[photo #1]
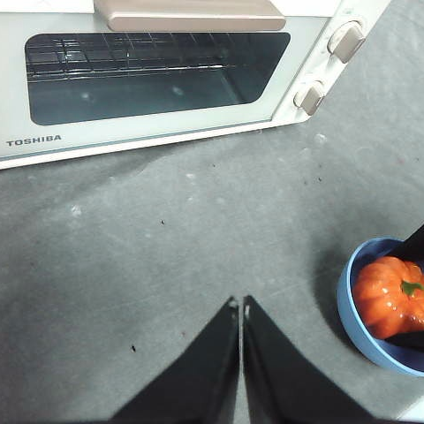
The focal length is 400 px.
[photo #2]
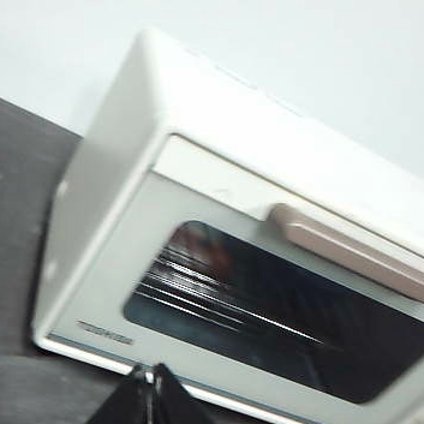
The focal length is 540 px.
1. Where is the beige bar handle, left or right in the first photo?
Left.
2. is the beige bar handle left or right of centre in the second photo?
Right.
